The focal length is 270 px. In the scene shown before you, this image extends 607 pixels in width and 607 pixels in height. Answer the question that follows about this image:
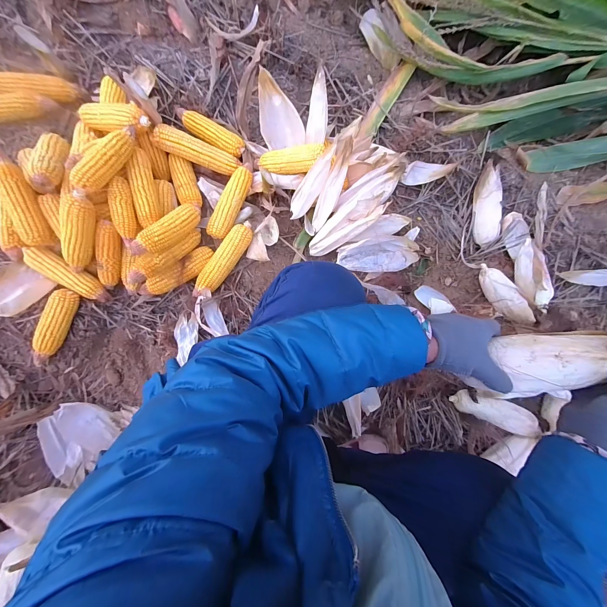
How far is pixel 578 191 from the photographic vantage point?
30.70 inches

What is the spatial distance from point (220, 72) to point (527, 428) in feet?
3.96

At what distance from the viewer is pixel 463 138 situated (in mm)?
772

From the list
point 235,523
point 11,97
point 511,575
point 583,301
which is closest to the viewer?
point 235,523

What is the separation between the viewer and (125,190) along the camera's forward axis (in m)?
0.61

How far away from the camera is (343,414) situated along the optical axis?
685mm

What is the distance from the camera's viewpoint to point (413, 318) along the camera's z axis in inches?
12.00

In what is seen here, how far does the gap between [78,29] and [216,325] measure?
0.86 m

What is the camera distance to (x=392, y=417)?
0.69 meters

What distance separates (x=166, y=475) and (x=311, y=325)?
171 mm

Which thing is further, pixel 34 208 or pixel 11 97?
pixel 11 97

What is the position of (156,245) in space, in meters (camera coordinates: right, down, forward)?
(-0.321, -0.127, 0.600)

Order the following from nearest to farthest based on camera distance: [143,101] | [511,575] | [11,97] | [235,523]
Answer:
[235,523]
[511,575]
[143,101]
[11,97]

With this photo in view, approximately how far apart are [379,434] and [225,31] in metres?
1.13

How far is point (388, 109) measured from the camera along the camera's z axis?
73.5 centimetres

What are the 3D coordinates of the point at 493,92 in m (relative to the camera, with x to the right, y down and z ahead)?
(0.536, -0.595, 0.773)

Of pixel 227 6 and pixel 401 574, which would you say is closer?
pixel 401 574

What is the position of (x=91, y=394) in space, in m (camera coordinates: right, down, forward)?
(-0.541, 0.233, 0.703)

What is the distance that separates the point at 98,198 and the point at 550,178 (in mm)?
1165

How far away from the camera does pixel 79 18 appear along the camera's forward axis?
0.72 m

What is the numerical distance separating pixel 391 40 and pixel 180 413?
3.189ft

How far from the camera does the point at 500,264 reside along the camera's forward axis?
0.75 meters

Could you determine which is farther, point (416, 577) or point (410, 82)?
point (410, 82)
